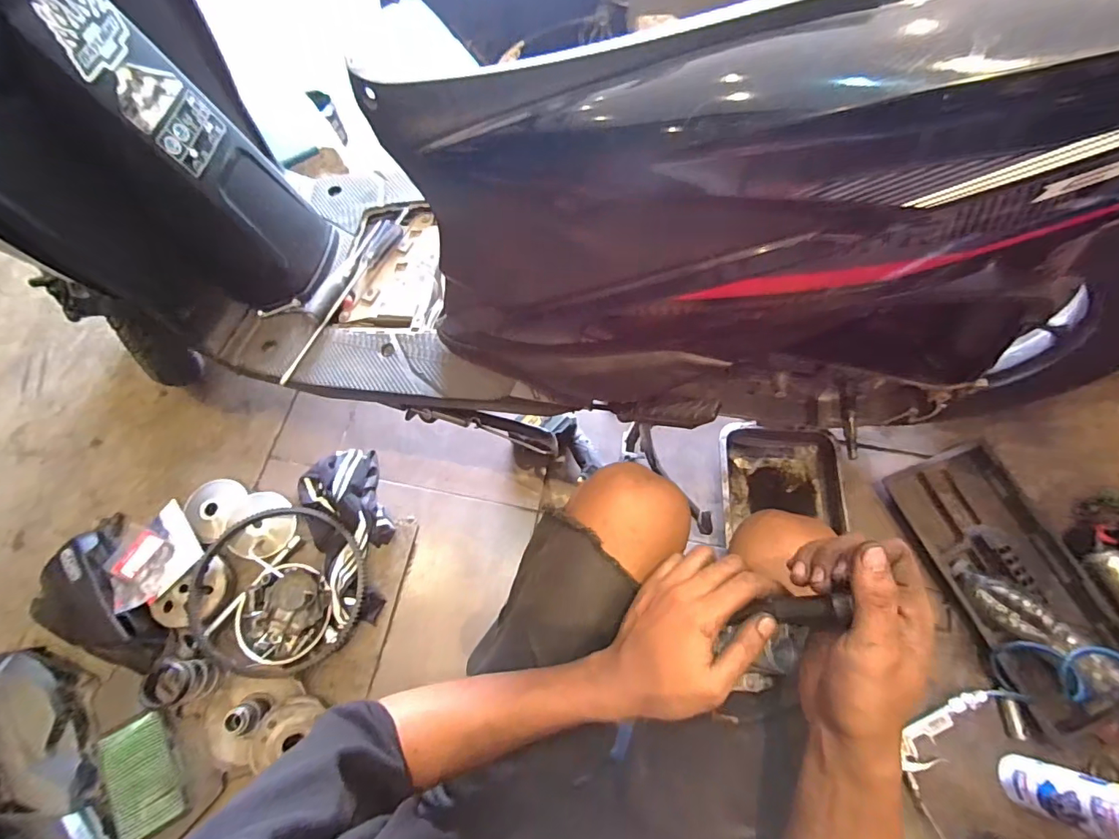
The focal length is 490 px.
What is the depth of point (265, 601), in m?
0.82
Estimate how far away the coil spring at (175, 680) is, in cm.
75.8
